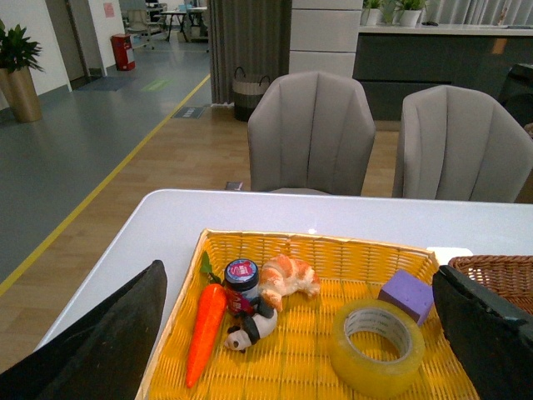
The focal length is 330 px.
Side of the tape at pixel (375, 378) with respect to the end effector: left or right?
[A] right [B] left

A

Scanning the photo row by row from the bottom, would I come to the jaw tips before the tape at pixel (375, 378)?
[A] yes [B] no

B

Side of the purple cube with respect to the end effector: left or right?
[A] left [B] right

B

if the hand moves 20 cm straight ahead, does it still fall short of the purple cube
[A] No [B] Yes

B

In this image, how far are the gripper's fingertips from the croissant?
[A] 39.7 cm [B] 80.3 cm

A

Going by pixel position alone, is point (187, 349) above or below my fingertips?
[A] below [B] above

A

